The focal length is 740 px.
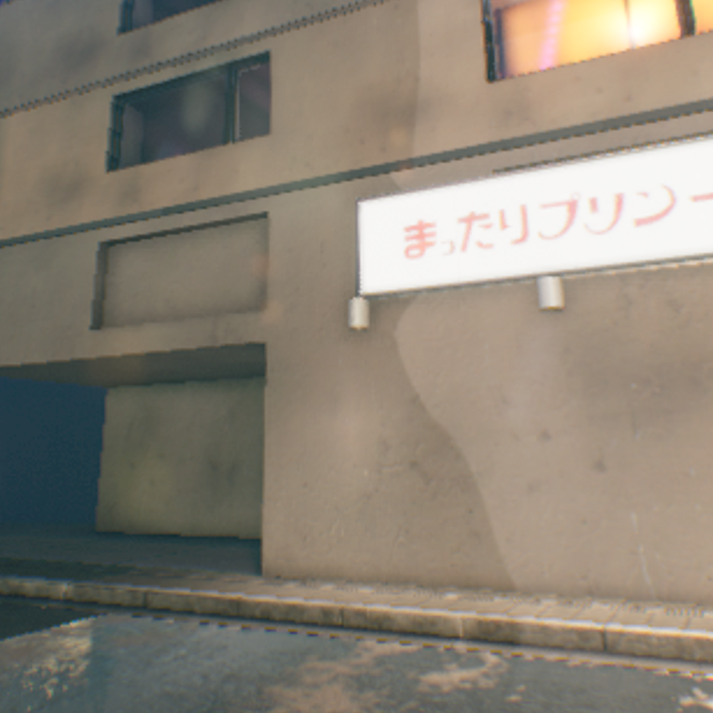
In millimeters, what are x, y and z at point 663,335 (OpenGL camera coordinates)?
(3673, 327, -9134)

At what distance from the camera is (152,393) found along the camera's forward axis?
60.0 ft

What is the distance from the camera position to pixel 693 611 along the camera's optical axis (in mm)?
8311

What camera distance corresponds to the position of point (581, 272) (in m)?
9.38

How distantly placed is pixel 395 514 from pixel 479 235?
12.7 ft

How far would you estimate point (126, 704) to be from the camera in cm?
620

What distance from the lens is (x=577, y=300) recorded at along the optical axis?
9615 millimetres

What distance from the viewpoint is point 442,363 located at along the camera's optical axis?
34.0 ft

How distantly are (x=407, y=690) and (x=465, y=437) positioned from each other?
13.4 ft

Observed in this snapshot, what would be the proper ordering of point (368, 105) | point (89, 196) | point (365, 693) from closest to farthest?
point (365, 693) → point (368, 105) → point (89, 196)

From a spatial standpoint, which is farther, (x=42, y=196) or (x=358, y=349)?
(x=42, y=196)

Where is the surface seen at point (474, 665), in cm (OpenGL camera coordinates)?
(102, -261, -723)

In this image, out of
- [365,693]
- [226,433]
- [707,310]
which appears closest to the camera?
[365,693]

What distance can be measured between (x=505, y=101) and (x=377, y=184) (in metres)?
2.26

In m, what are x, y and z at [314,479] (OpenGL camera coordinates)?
(-0.61, -1.62, -11.05)

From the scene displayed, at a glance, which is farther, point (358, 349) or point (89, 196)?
point (89, 196)

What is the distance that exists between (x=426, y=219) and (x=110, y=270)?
256 inches

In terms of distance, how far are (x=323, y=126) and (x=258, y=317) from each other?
324 centimetres

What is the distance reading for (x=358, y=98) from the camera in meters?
11.4

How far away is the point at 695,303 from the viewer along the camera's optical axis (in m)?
9.00

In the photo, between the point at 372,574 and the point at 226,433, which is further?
the point at 226,433

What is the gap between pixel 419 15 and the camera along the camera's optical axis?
11031 mm

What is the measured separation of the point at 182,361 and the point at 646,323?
8.31 m
